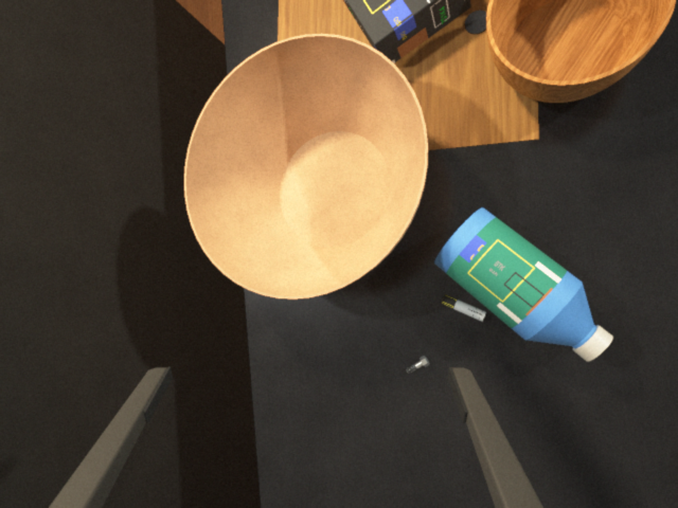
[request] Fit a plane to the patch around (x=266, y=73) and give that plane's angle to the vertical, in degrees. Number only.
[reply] 19
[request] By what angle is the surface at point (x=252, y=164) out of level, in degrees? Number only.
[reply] 56
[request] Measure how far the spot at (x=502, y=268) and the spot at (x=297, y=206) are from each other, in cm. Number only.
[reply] 25.2
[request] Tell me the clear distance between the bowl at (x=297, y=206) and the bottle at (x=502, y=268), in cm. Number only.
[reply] 3.8
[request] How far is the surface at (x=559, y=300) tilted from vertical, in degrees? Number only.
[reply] 74
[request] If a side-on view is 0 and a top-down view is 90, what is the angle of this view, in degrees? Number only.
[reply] 69
